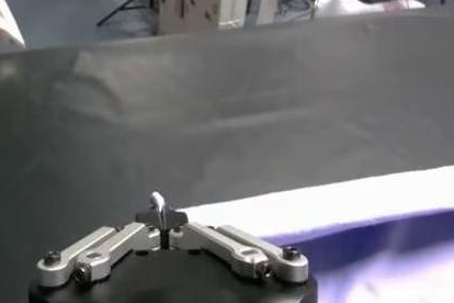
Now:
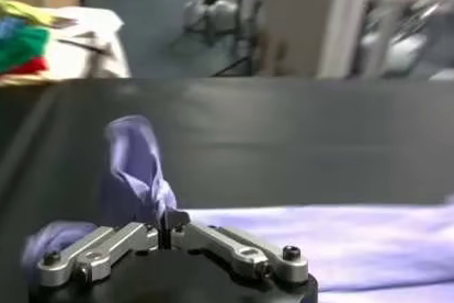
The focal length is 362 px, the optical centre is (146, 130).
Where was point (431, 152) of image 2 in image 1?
[333, 108]
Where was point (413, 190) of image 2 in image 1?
[321, 160]
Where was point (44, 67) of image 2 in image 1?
out of view
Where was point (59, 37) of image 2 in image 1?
out of view
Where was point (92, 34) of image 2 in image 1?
out of view
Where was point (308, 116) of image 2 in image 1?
[213, 80]
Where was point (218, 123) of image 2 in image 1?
[117, 104]
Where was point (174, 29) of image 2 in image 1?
out of view
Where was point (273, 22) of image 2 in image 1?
out of view
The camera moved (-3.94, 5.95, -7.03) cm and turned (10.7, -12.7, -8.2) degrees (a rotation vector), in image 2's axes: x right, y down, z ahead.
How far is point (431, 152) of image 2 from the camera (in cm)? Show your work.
In image 1: (333, 108)
Lens distortion: small
Corrected for the turn = (333, 108) rotated by (-10.7, 12.7, 8.2) degrees = (450, 216)
Shift in y = 216 - 152 = 64 px
Pixels from centre = 216 - 130 = 86 px
Depth = (focal length * move down - pixels from centre * move ahead) / shift = (362 * 5.95 - 86 * (-7.03)) / 64 = (2153.9 - (-604.58)) / 64 = 2758.48 / 64 = 43.1 cm
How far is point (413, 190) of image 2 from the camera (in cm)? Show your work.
In image 1: (321, 160)
Lens distortion: too large to triangulate
Depth by eye ~ 36.6 cm
